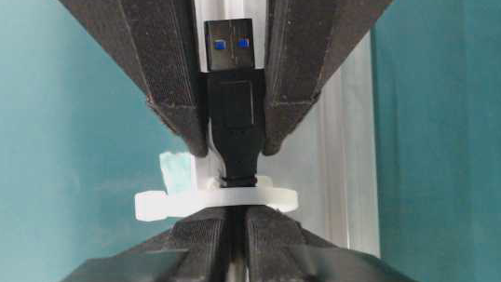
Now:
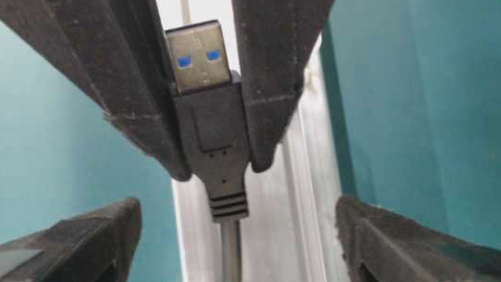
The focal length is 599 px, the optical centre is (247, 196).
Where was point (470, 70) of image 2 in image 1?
out of view
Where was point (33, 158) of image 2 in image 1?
out of view
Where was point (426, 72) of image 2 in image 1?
out of view
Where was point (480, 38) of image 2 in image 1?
out of view
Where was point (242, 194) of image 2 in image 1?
moved
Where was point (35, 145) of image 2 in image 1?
out of view
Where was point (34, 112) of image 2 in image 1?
out of view
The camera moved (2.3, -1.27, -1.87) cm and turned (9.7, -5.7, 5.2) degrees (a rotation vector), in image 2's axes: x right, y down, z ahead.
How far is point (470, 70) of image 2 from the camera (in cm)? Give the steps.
Same point in image 1: out of view, so can't triangulate
Estimated depth ≈ 24.7 cm
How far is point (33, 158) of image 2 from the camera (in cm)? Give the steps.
Same point in image 1: out of view, so can't triangulate
Estimated depth ≈ 24.2 cm
